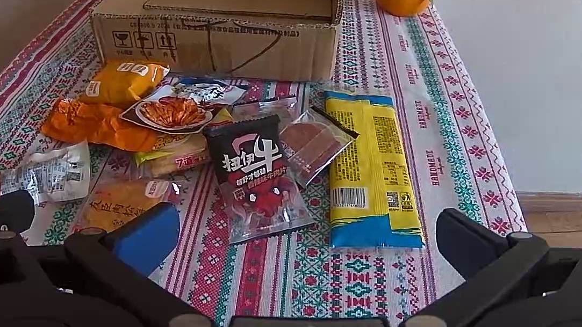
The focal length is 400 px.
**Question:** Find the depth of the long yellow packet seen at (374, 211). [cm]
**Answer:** about 27.6 cm

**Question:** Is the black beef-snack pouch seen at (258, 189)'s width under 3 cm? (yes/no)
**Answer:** no

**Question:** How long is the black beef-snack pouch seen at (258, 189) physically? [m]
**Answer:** about 0.085 m

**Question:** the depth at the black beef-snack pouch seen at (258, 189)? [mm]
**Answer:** about 267 mm

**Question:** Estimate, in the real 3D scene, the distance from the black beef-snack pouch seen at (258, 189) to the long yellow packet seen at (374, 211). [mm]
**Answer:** about 84 mm

